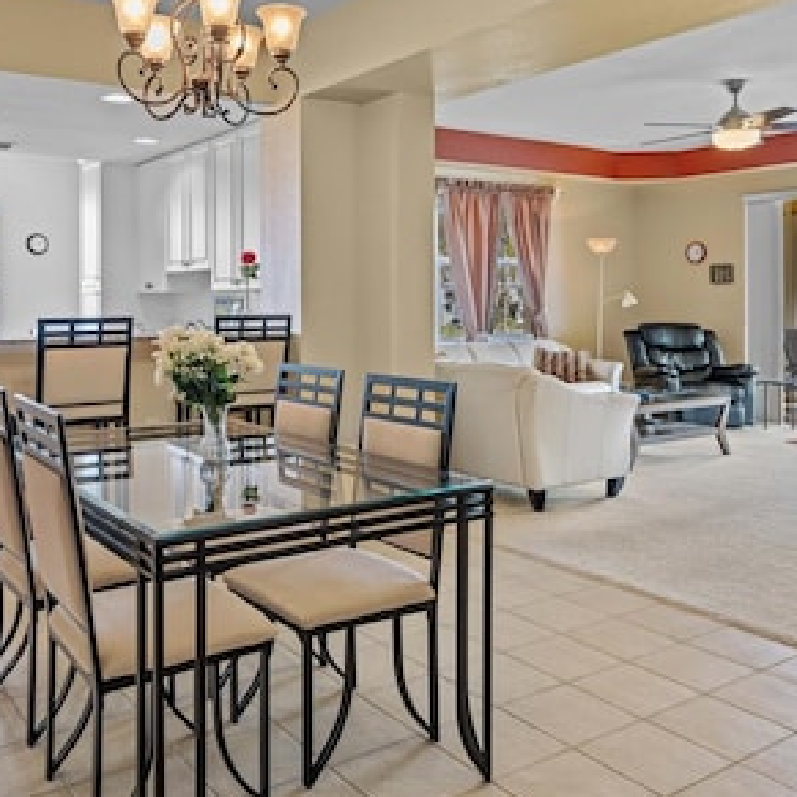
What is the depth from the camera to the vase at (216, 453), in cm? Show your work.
Edge pixels: (214, 409), (216, 512)
True size across the line of sight ≈ 33.1 cm
Size in the image = √((216 - 214)² + (512 - 409)²) = 103 px
Focal length ≈ 900 px
Depth = focal length × true size / size in the image = 900 × 33.1 / 103 = 289.2 cm
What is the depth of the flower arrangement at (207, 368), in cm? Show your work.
Edge pixels: (155, 367), (262, 367)
True size across the line of sight ≈ 33.6 cm
Size in the image = 262 - 155 = 107 px
Depth = focal length × true size / size in the image = 900 × 33.6 / 107 = 282.6 cm
